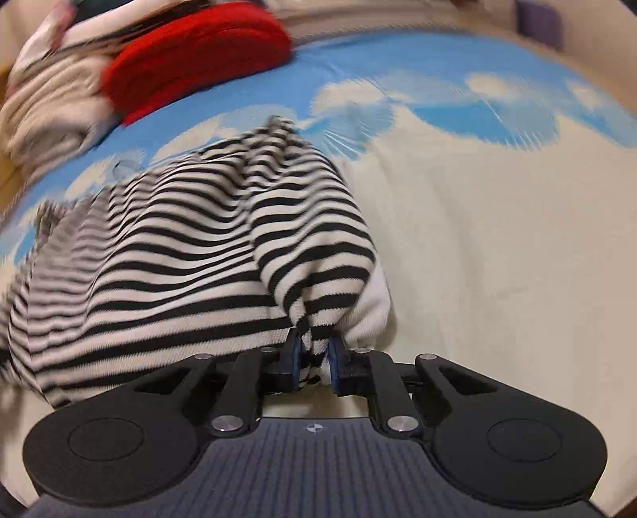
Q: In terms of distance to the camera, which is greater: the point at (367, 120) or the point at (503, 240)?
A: Out of the point at (367, 120) and the point at (503, 240), the one further from the camera is the point at (367, 120).
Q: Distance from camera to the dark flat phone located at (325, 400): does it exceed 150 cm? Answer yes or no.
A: I don't see any dark flat phone in this image.
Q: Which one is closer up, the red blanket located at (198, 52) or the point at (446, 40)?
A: In the depth comparison of the red blanket located at (198, 52) and the point at (446, 40), the closer one is the red blanket located at (198, 52).
